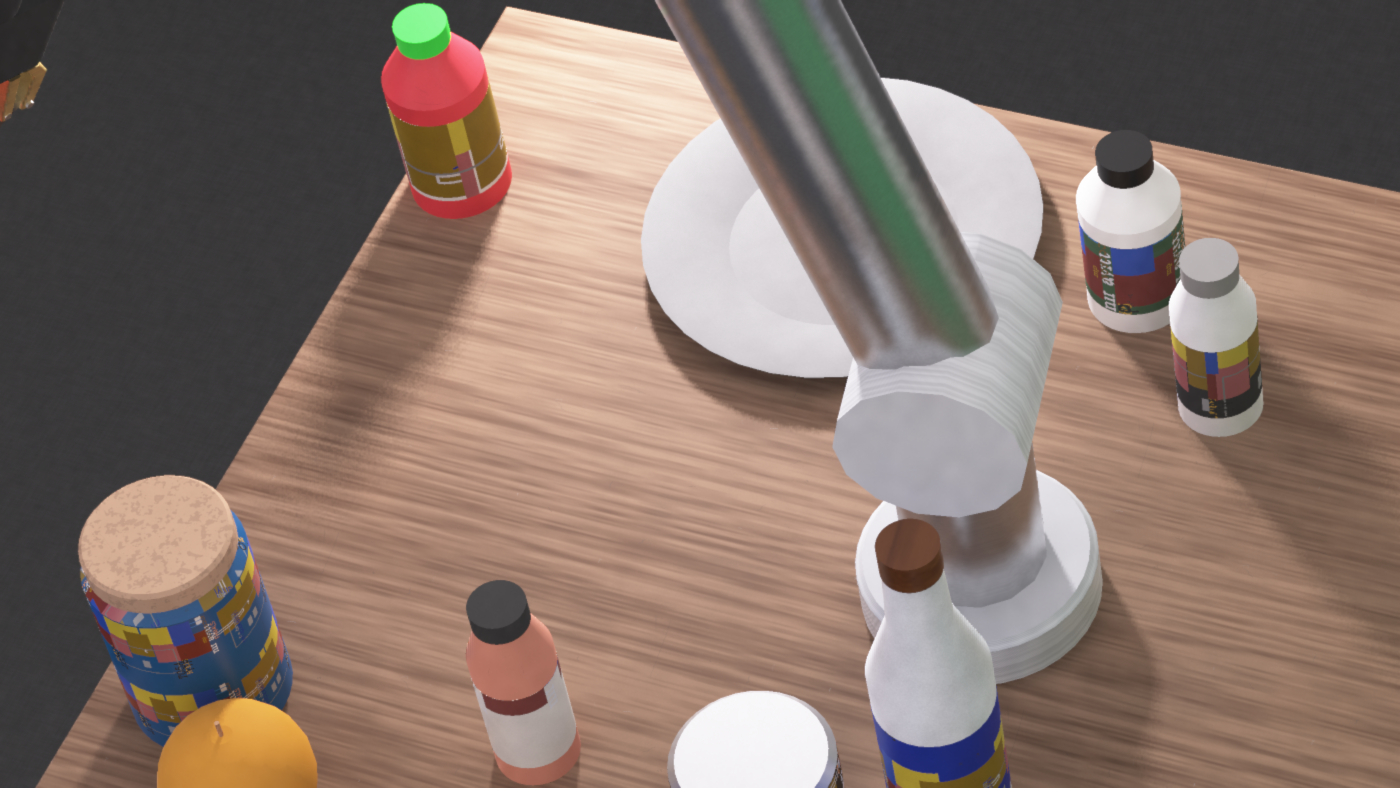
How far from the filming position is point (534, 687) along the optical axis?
7.254 feet

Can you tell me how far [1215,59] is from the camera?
12.510 feet

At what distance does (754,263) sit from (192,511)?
0.388 metres

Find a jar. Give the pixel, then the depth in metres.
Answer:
(180, 602), 2.217 metres

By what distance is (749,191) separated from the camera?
2.506m

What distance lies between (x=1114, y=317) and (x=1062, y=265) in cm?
5.7

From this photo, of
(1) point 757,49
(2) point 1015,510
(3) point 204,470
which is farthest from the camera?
(3) point 204,470

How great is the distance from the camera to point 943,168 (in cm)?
249.4

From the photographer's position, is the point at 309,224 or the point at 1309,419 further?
the point at 309,224

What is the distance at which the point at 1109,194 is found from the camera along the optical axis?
234.3cm

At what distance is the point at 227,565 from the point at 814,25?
1.475 ft

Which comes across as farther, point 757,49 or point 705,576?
point 705,576

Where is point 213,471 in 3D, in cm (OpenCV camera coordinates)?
(-39.8, 6.3, 367.3)

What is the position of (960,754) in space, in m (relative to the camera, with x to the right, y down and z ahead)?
(0.123, 0.170, 2.115)

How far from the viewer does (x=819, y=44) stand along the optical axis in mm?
1990

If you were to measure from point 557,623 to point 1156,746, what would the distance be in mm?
323

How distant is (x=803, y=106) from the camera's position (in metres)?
2.003

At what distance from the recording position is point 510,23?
2.627 metres
